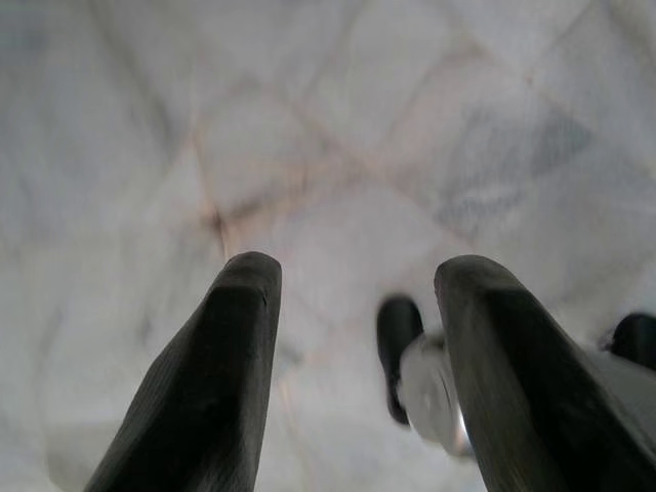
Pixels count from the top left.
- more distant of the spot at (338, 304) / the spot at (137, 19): spot at (137, 19)
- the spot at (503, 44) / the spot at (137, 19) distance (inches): 25.7
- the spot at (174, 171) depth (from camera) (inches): 26.7
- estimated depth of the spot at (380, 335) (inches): 24.5
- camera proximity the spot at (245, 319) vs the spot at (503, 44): spot at (245, 319)
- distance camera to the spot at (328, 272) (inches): 25.4
